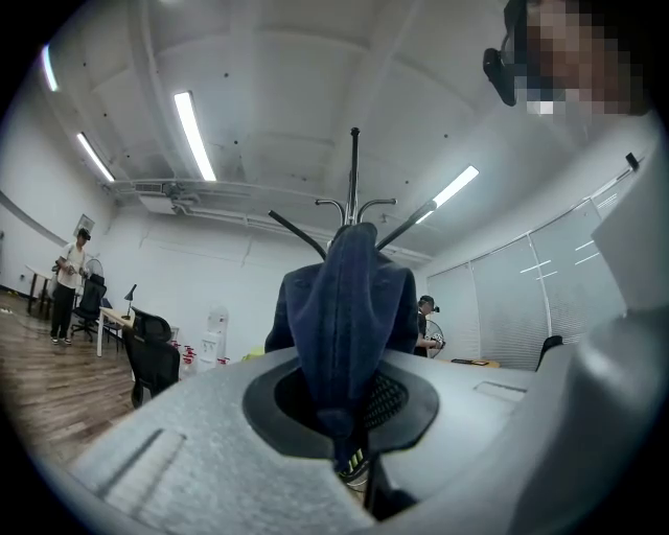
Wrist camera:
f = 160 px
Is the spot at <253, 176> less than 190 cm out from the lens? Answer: No.
